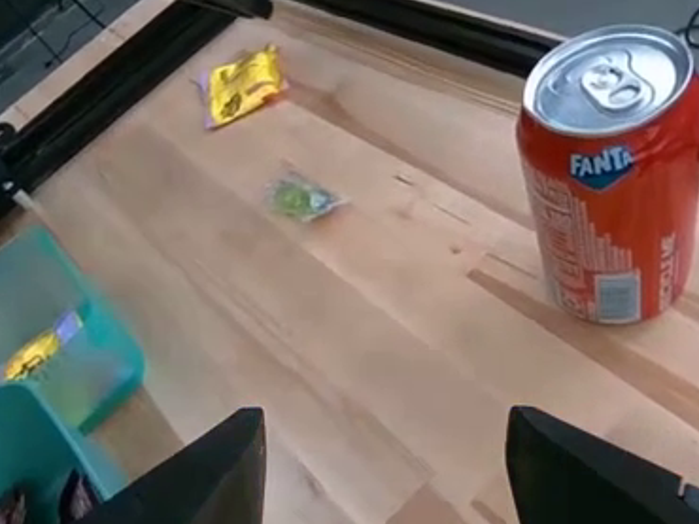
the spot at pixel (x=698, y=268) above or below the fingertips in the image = Above.
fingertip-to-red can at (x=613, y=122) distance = 15.2 centimeters.
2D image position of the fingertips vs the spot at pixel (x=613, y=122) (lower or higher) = Lower.
